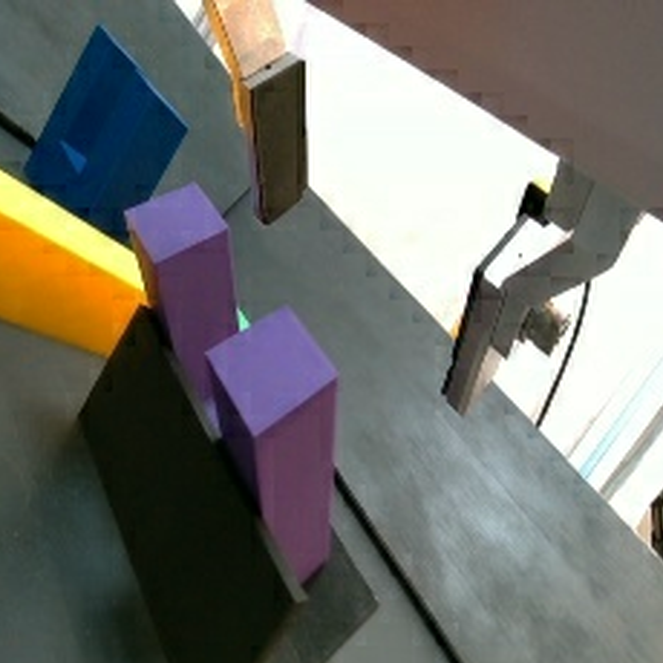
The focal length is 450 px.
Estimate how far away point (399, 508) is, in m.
0.379
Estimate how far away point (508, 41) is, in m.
0.063
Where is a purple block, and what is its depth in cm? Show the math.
Position in the image: (180, 240)
Endpoints: (157, 308), (232, 287)
Span in the image = √((232 − 157)² + (308 − 287)²) = 78 px
Physical span ≈ 3.0 cm
Depth = focal length × physical span / span in the image = 450 × 3.0 / 78 = 17.3 cm
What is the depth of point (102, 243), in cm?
24.0
